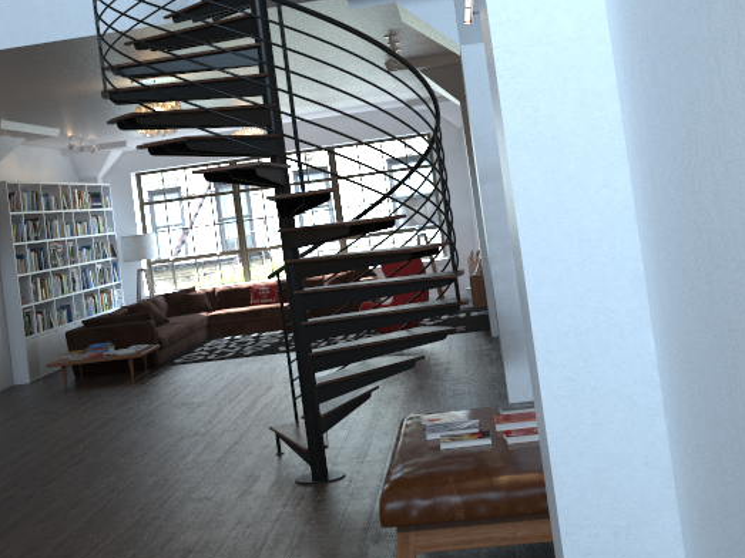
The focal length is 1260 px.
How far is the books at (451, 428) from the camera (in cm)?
588.6
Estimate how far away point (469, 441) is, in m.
5.60
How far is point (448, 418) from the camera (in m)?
6.19
